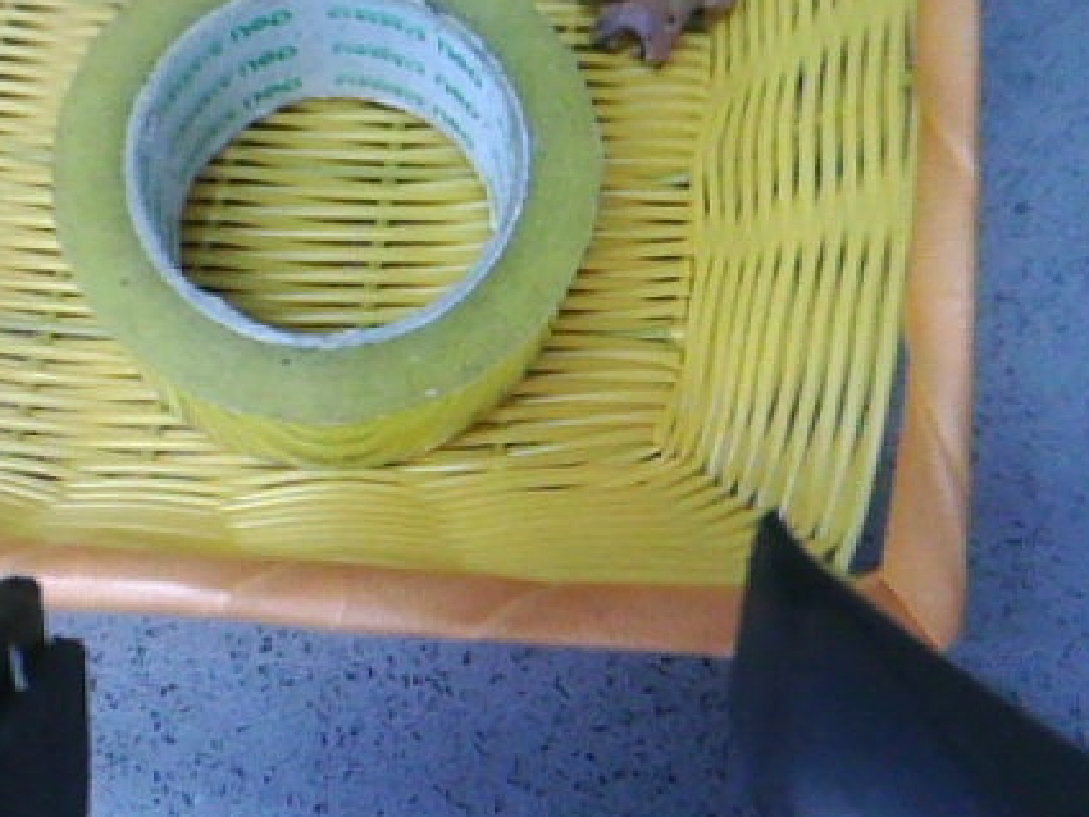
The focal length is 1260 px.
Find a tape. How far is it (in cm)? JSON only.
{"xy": [272, 21], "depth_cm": 27.4}
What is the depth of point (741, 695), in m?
0.114
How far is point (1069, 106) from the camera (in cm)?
31.8
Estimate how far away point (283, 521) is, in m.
0.247
